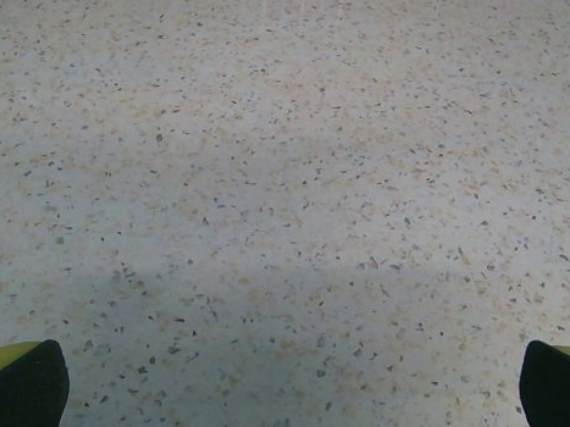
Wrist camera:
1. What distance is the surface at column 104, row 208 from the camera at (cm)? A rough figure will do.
Roughly 21cm from the viewpoint.
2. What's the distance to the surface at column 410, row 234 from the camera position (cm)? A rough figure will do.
Close to 21cm.
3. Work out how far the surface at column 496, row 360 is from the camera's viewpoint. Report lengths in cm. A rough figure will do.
It's roughly 18cm from the lens.
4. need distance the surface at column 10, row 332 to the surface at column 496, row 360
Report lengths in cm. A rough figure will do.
About 18cm.
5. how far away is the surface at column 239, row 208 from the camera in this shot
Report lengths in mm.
Maybe 214mm.
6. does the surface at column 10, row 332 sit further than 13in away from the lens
No.
